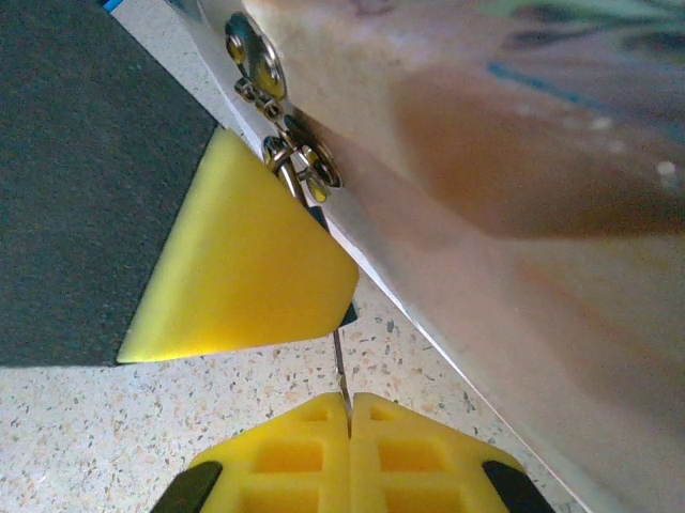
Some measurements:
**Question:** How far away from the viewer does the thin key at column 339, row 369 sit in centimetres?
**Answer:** 16.6

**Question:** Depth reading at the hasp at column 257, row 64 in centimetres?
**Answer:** 8.4

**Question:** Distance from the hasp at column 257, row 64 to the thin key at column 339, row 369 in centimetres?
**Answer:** 11.7

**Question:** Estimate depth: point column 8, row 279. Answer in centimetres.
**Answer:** 5.3

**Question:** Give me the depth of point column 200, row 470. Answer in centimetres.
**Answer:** 6.2

